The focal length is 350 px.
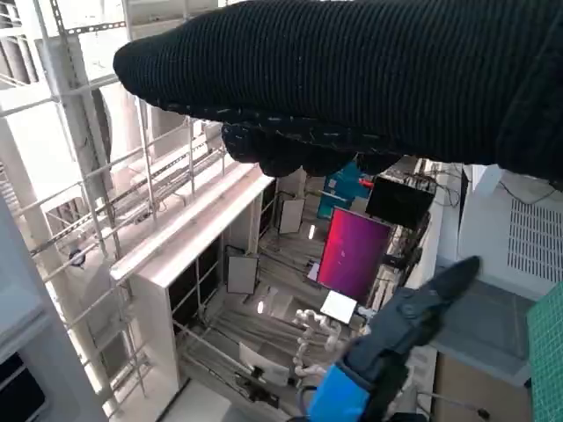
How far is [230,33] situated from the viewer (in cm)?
7.0

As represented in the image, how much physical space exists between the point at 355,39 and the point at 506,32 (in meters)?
0.02

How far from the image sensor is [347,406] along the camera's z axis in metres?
0.22

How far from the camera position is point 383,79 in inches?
2.42

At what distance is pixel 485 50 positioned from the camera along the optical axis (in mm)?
54

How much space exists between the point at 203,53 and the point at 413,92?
0.138 feet

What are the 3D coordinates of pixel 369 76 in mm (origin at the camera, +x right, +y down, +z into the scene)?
(16, -23, 62)

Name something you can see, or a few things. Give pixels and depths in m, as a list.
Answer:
- glove (370, 78): 0.062 m

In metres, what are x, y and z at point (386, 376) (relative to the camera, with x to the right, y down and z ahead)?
(0.068, 0.107, 0.226)

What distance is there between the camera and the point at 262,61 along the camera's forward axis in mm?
67

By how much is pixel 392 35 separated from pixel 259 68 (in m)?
0.03

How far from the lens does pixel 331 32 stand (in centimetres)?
6.4

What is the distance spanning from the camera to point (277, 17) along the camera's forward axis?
67 millimetres

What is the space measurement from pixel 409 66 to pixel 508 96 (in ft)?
0.05

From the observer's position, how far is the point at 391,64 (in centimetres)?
6.0
